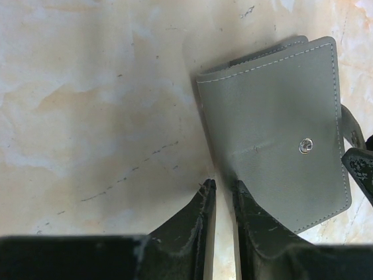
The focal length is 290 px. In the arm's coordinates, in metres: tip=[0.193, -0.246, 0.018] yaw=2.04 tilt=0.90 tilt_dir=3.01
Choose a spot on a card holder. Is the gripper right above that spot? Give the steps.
Card holder: pixel (276, 130)
Where the gripper would land: (223, 187)
Gap right in the image ≈ 0.023 m
Gap up in the image ≈ 0.029 m
Image right, in the arm's axes = (cos(yaw), sin(yaw)) = (cos(2.04), sin(2.04)) = (-0.452, 0.892)
Image up, in the arm's axes = (-sin(yaw), cos(yaw)) = (-0.892, -0.452)
Move = gap right × image right + gap up × image up = 0.023 × (-0.452, 0.892) + 0.029 × (-0.892, -0.452) = (-0.036, 0.007) m
New position = tip + move = (0.193, -0.246) + (-0.036, 0.007) = (0.157, -0.239) m
Distance to move = √((-0.036)² + 0.007²) = 0.037 m
Lined up (within 0.02 m)? 0.037 ≥ 0.02, so no
